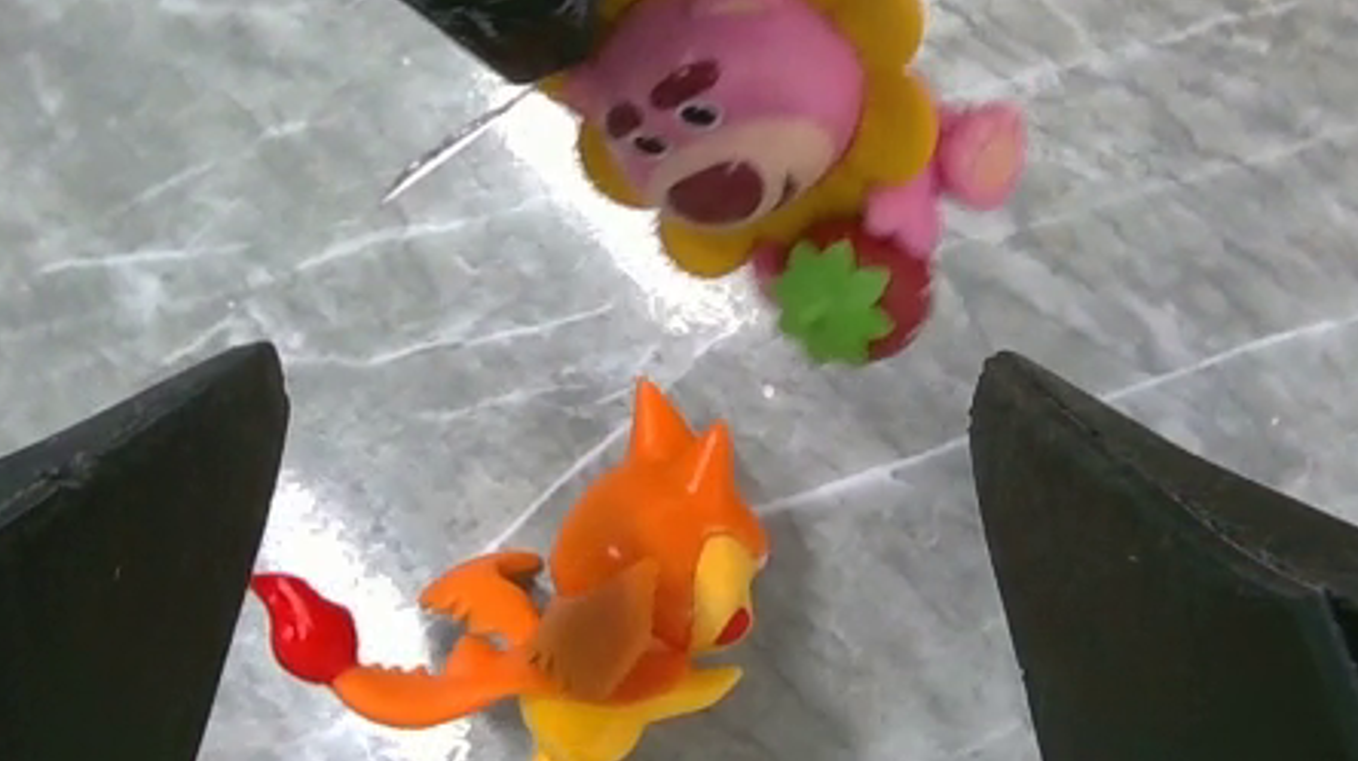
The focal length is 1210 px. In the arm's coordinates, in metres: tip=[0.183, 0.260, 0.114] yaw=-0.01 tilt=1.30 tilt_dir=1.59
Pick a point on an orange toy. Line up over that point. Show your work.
Orange toy: at (594, 631)
Where the gripper would land: (676, 497)
Gap right in the image ~ -0.011 m
Gap up in the image ~ -0.025 m
Image right, in the arm's axes = (cos(yaw), sin(yaw)) = (cos(-0.01), sin(-0.01)) = (1.000, -0.010)
Image up, in the arm's axes = (-sin(yaw), cos(yaw)) = (0.010, 1.000)
Move = gap right * image right + gap up * image up = -0.011 * (1.000, -0.010) + (-0.025) * (0.010, 1.000) = (-0.011, -0.025) m
Goal = tip + move = (0.183, 0.260) + (-0.011, -0.025) = (0.172, 0.235) m
Length of the move = sqrt((-0.011)**2 + (-0.025)**2) = 0.027 m
Lined up before the move (within 0.02 m)? 0.027 >= 0.02, so no
